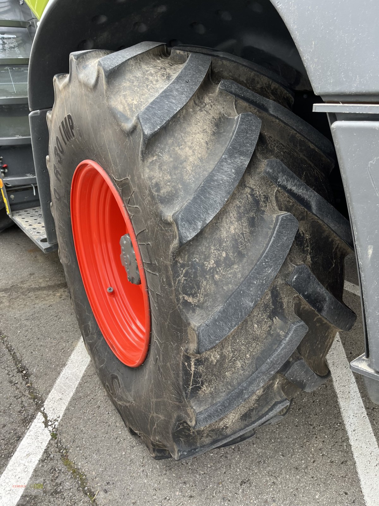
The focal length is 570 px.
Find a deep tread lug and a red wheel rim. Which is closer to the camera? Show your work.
Deep tread lug: at (250, 285), depth ≈ 149.6 cm
Red wheel rim: at (107, 264), depth ≈ 238.7 cm
Depths: 149.6 < 238.7
Closer: deep tread lug
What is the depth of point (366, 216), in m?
1.245
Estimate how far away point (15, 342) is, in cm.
273.3
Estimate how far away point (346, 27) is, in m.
1.166
